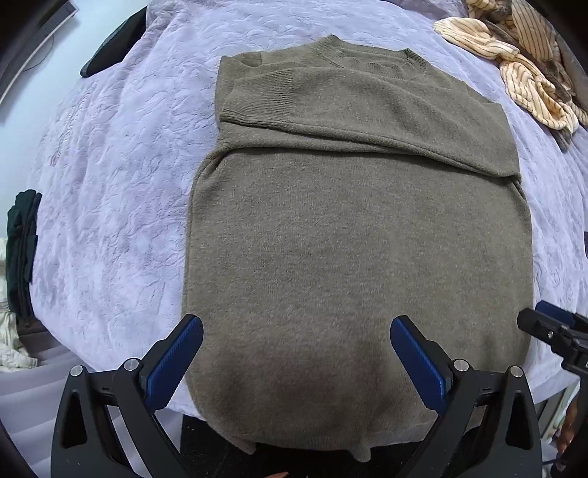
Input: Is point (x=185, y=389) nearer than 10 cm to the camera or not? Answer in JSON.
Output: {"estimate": false}
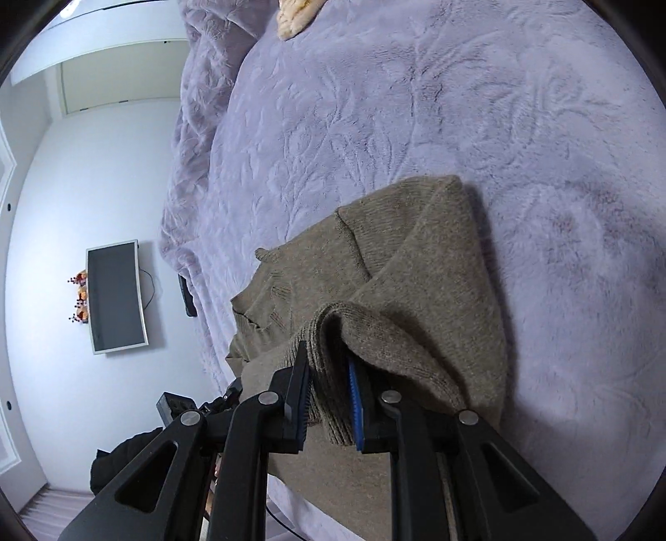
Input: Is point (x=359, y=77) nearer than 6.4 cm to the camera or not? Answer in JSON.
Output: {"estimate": false}
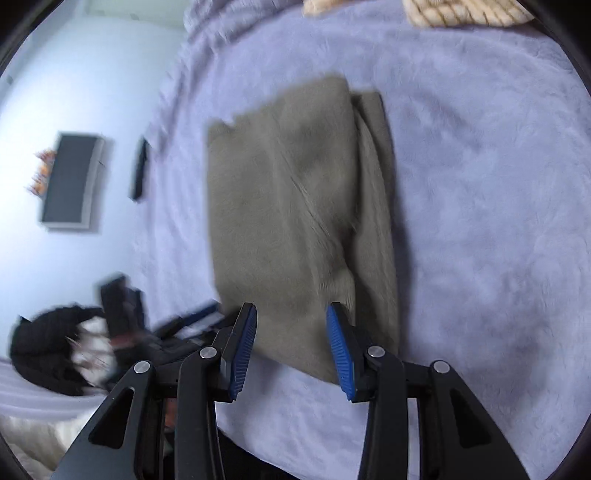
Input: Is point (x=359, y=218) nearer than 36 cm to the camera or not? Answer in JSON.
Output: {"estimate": true}
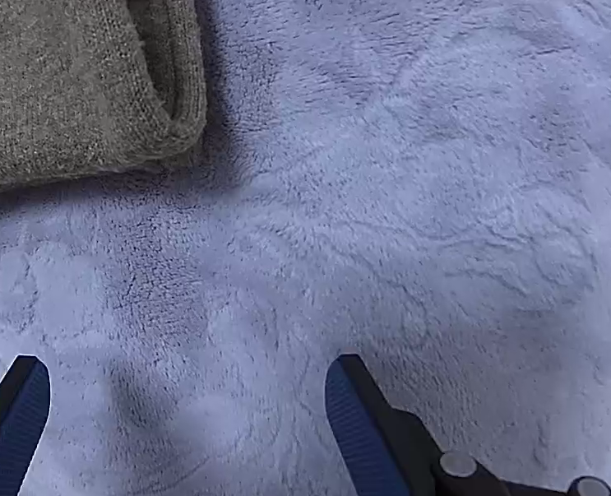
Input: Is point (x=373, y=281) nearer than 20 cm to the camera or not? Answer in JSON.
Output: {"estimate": true}
